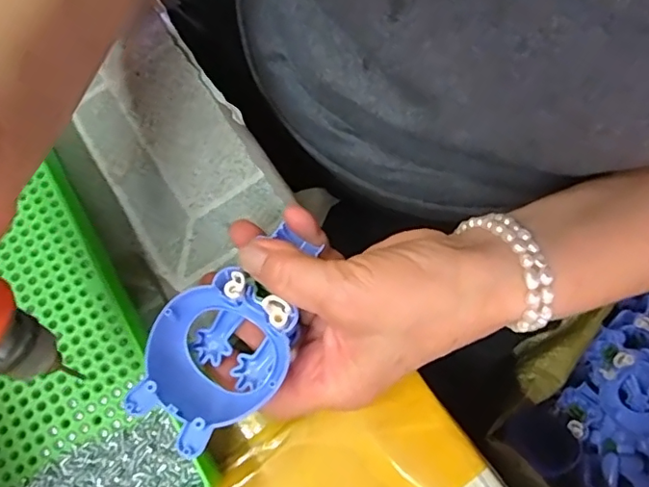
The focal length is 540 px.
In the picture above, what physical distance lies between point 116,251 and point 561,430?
388mm

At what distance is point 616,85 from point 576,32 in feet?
0.083

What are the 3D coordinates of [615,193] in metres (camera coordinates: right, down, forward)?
(0.134, -0.023, 0.249)

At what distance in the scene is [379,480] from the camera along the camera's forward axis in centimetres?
25.9

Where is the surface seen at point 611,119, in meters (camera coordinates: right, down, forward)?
(0.114, -0.049, 0.216)

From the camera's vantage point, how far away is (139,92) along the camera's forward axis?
33.0 centimetres

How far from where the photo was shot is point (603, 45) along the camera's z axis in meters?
0.199

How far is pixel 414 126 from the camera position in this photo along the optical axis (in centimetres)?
27.7

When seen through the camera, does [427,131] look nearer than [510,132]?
No

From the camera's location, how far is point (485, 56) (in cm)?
23.5

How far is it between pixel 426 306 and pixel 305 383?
6.4cm

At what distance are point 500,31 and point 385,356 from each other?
5.67 inches

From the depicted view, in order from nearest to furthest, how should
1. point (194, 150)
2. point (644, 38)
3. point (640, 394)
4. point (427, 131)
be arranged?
point (644, 38) → point (427, 131) → point (194, 150) → point (640, 394)

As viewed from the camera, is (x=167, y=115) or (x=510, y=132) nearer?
(x=510, y=132)

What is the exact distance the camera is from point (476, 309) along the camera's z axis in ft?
0.709

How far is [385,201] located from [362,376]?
0.174m

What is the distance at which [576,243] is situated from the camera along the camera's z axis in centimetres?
23.0

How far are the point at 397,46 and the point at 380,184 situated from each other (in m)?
0.119

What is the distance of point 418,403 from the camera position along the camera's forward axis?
0.269 m

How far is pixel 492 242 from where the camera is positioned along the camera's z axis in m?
0.234

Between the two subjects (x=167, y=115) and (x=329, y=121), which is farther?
(x=329, y=121)

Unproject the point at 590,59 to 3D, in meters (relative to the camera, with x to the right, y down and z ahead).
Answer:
(0.101, -0.070, 0.205)

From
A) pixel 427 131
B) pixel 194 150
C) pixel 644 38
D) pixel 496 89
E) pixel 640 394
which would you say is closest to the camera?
pixel 644 38
